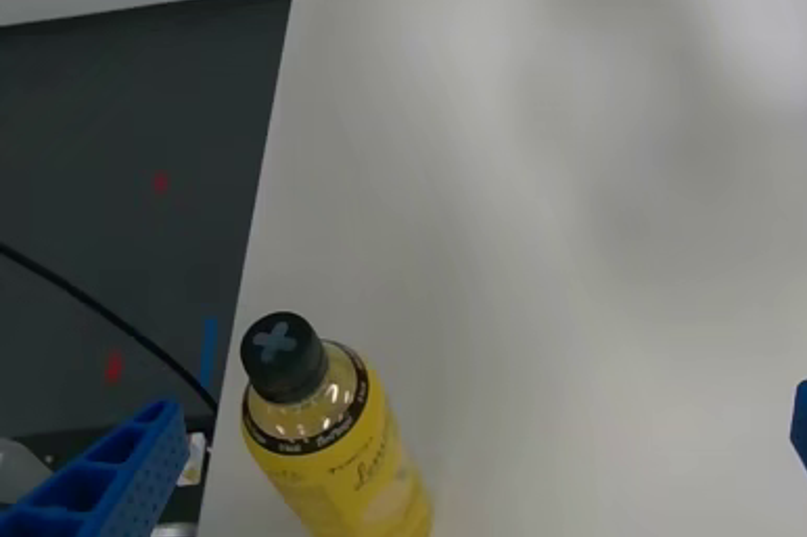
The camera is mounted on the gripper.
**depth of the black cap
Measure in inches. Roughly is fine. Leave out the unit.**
13

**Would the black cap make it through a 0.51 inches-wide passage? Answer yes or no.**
No

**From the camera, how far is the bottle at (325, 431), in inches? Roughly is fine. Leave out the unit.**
13

